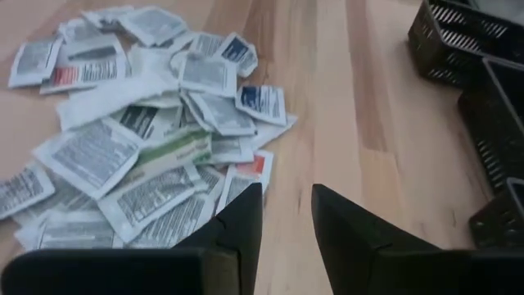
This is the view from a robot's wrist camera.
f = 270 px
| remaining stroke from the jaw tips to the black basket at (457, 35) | 12.2 inches |
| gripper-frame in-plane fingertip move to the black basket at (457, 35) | 10.4 inches right, then 2.9 inches up |
